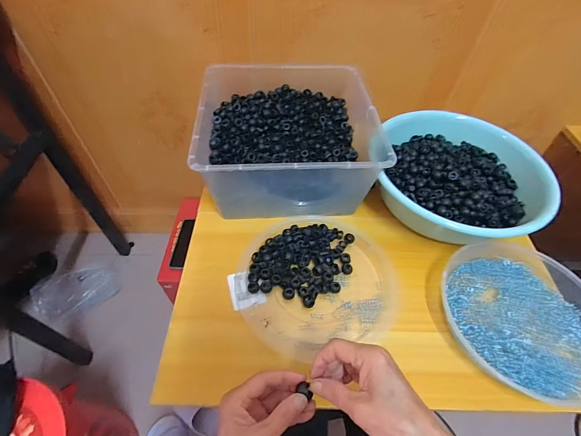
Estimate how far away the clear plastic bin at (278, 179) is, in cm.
58.1
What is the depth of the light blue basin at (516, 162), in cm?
55.9
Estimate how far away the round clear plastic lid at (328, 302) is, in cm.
47.7
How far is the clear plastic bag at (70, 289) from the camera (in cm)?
96.7
